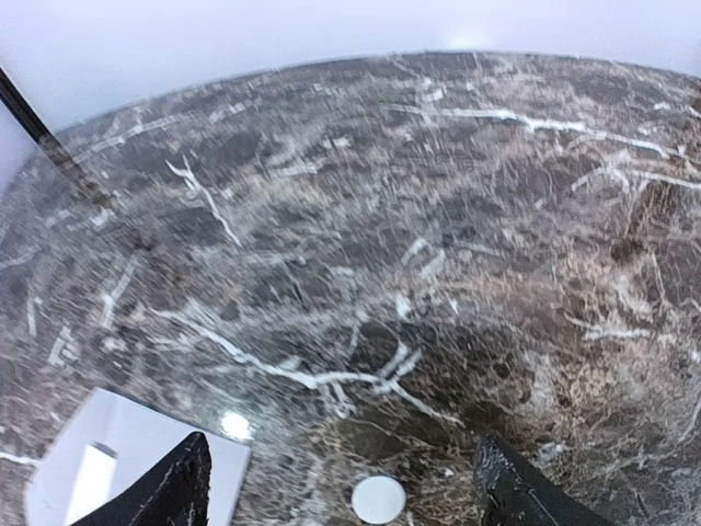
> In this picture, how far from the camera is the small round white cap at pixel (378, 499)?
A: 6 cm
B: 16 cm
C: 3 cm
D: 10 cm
B
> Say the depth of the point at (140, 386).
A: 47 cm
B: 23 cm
B
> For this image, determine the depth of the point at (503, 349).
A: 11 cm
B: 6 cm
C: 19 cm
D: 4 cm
C
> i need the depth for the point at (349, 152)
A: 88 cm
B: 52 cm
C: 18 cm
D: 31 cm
D
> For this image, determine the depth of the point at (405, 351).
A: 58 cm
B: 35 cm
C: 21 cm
C
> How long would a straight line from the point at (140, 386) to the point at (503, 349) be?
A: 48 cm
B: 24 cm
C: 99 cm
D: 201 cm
B
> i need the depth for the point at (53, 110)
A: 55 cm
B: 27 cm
A
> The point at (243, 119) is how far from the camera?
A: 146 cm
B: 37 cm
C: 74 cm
B
